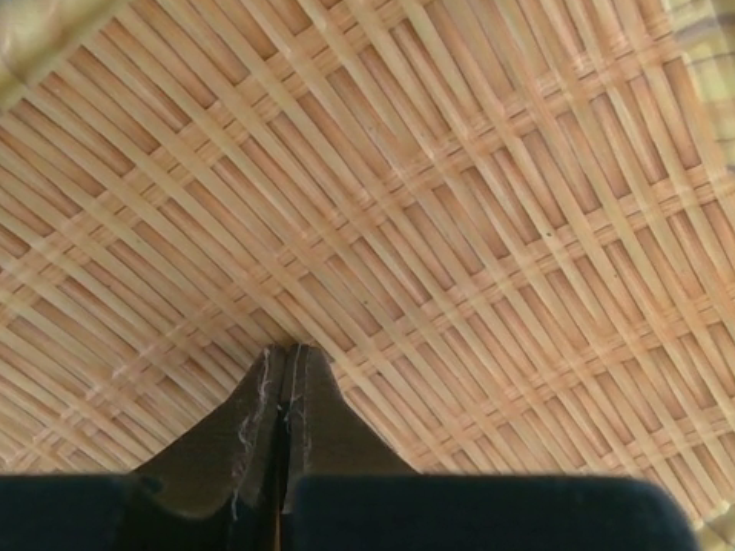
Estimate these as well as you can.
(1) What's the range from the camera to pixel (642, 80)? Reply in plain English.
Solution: That's 12.8 cm.
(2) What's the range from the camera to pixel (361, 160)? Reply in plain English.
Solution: That's 12.8 cm.
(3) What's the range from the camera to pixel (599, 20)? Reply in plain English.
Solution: That's 12.2 cm.
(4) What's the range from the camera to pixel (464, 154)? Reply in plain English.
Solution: That's 13.0 cm.
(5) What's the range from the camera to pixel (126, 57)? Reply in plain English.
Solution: That's 10.9 cm.
